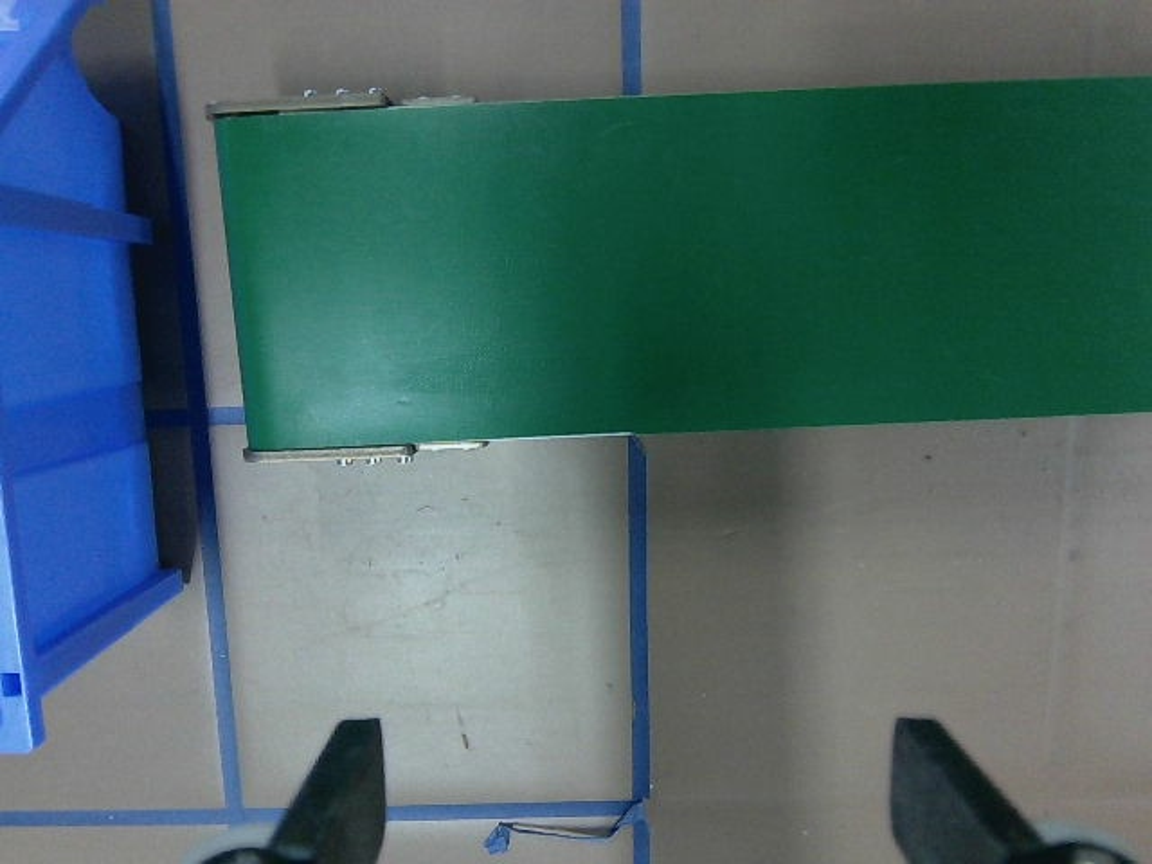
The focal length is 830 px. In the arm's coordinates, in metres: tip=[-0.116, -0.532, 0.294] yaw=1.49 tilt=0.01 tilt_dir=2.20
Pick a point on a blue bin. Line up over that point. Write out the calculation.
Blue bin: pixel (81, 576)
Where the gripper would land: (603, 480)
Gap right in the image ≈ -0.247 m
Gap up in the image ≈ -0.027 m
Image right, in the arm's axes = (cos(yaw), sin(yaw)) = (cos(1.49), sin(1.49)) = (0.081, 0.997)
Image up, in the arm's axes = (-sin(yaw), cos(yaw)) = (-0.997, 0.081)
Move = gap right × image right + gap up × image up = -0.247 × (0.081, 0.997) + (-0.027) × (-0.997, 0.081) = (0.007, -0.248) m
Goal = tip + move = (-0.116, -0.532) + (0.007, -0.248) = (-0.109, -0.780) m
Length of the move = √(0.007² + (-0.248)²) = 0.248 m
Lined up already (within 0.02 m)? 0.248 ≥ 0.02, so no
